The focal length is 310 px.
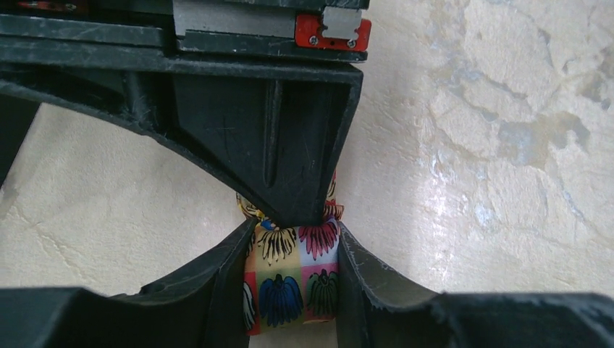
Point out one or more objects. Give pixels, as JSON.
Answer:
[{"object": "floral tie", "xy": [289, 291]}]

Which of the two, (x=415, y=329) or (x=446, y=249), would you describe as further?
(x=446, y=249)

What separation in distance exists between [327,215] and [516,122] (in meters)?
0.120

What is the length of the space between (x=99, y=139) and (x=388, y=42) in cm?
17.5

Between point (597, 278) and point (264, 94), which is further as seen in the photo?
point (597, 278)

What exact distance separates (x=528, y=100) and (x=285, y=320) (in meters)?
0.171

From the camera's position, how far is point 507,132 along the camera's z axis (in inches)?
6.59

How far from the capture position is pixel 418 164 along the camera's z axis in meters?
0.165

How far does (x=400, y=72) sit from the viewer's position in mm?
179

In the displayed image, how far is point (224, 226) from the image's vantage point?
0.160 meters

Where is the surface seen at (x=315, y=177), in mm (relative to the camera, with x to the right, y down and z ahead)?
(2, 1, 112)

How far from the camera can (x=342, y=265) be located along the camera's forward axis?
0.315ft

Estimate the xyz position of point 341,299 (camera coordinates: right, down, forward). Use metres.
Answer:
(0.009, 0.039, 0.097)

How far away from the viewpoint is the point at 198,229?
160 millimetres

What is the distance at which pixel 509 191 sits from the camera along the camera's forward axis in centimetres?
15.9

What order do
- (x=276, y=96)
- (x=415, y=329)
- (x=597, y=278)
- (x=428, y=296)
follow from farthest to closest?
(x=597, y=278), (x=276, y=96), (x=428, y=296), (x=415, y=329)

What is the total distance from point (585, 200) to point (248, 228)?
0.168 m

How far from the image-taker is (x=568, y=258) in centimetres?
15.0
